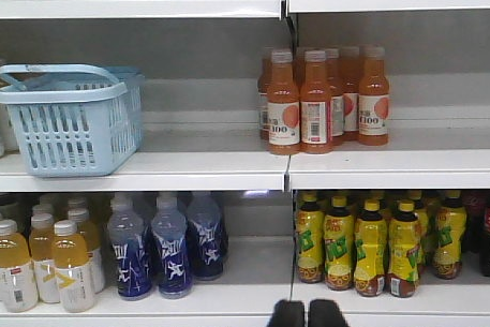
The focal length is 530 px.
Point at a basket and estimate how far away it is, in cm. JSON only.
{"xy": [75, 115], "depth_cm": 88.5}
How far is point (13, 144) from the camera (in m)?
1.097
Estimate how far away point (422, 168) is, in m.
0.956
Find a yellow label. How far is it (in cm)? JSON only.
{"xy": [337, 225], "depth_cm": 108.4}
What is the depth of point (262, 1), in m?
0.843
